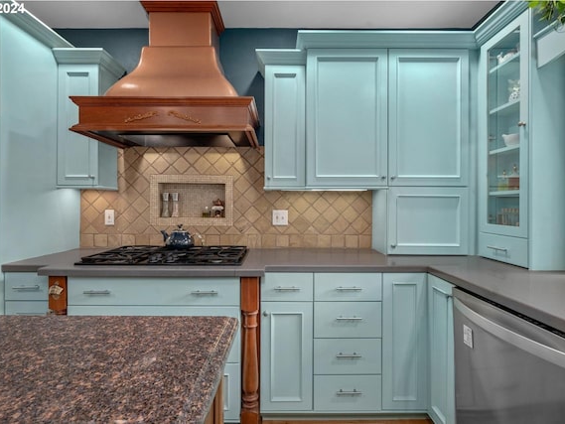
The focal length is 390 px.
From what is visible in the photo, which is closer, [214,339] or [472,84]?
[214,339]

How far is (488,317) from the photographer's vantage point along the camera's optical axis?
1401mm

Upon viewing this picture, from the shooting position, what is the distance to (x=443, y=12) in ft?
8.30

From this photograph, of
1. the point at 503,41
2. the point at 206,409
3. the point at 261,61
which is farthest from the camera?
the point at 261,61

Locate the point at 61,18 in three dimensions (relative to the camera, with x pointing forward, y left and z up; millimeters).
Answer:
(2685, 1490, 1306)

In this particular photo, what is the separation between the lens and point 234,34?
277 cm

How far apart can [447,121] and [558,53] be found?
720 mm

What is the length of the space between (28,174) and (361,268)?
1.96 m

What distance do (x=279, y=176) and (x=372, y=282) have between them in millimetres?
875

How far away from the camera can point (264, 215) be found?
9.08ft

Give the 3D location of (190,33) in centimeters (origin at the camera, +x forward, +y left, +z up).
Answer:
(230, 54, 105)

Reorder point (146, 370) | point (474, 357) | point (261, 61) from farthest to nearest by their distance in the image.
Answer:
point (261, 61)
point (474, 357)
point (146, 370)

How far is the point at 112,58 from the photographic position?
2.62 metres

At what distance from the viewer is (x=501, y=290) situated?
4.66ft

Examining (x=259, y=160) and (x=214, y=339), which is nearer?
(x=214, y=339)

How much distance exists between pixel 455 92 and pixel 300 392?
6.41ft

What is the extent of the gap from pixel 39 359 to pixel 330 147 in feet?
6.31

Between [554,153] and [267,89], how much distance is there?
1.60 metres

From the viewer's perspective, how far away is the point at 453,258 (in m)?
2.27

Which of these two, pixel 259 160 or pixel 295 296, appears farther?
pixel 259 160

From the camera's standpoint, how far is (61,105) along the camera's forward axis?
251 cm

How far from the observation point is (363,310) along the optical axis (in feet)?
6.76

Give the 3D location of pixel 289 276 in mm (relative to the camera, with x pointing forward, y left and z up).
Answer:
(2074, -38, -344)
